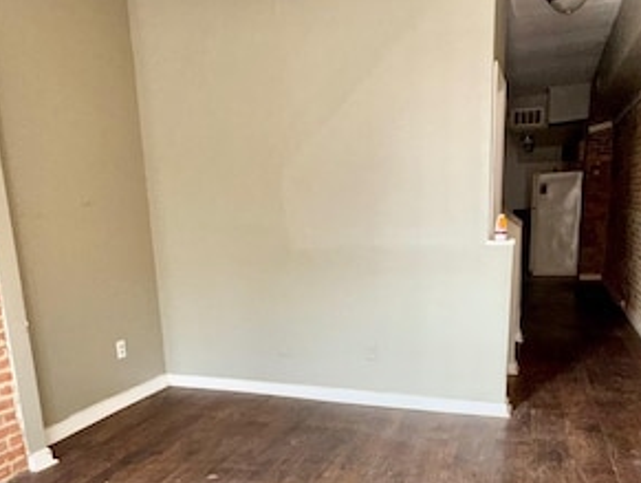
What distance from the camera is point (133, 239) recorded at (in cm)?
392

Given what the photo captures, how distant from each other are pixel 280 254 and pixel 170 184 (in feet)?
3.05

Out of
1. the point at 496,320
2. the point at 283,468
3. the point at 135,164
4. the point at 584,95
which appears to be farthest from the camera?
the point at 584,95

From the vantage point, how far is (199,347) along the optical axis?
13.3 ft

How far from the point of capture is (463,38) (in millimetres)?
3249

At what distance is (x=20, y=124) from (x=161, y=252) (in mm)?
1258

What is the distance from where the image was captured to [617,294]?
6.57 metres

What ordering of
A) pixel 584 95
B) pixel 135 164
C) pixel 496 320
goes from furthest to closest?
pixel 584 95, pixel 135 164, pixel 496 320

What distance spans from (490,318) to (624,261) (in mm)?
3847

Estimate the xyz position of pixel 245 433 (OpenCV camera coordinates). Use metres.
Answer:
(-0.44, 1.14, 3.18)

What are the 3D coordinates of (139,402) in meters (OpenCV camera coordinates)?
(-1.24, 1.13, 3.79)

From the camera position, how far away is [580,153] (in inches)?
334

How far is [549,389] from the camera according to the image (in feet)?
12.1

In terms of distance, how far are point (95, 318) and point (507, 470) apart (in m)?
2.59

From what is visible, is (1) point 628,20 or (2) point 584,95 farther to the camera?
(2) point 584,95

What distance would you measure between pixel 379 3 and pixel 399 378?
2195 mm

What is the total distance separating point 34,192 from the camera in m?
3.19

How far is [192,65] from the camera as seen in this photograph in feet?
12.8

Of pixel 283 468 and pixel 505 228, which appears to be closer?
pixel 283 468

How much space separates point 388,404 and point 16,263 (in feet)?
7.45

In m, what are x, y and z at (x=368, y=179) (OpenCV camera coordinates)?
(0.30, -0.34, 3.52)

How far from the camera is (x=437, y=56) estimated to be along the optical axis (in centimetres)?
331

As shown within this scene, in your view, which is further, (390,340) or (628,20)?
(628,20)
